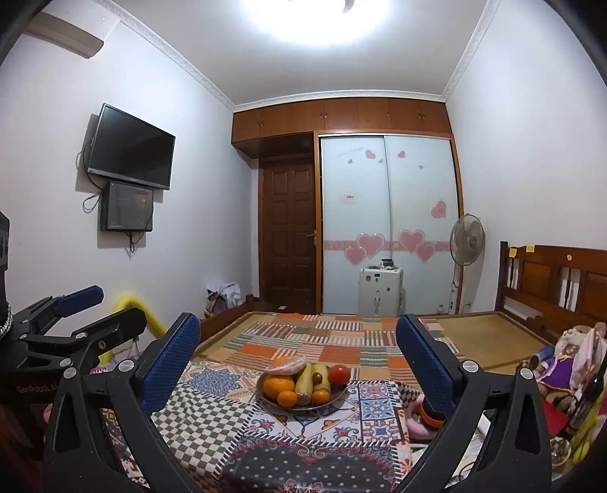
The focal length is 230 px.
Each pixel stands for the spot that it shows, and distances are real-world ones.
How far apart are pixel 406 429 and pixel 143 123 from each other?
1888 mm

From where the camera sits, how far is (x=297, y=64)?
5.618 ft

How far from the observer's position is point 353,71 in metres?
1.769

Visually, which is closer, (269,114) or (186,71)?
(186,71)

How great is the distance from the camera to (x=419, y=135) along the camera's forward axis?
79.90 inches

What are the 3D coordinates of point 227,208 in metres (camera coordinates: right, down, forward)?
(-0.785, -0.495, 2.542)

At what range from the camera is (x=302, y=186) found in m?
2.991

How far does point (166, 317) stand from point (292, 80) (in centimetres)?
254.5

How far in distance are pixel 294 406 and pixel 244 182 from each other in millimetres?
2932

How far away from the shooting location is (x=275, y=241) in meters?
3.110

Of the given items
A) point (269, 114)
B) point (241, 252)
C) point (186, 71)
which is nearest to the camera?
point (186, 71)

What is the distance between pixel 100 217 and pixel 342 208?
208.8cm

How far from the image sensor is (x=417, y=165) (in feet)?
6.795

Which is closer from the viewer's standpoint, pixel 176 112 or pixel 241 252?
pixel 176 112

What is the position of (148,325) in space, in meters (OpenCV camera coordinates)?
(-1.043, 0.516, 1.358)

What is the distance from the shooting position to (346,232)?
7.601ft

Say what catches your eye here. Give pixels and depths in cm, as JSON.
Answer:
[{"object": "dark round plate", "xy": [262, 393], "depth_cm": 42.0}, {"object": "red tomato-like fruit", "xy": [338, 374], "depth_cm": 43.5}]

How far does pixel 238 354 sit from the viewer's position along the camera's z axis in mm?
992
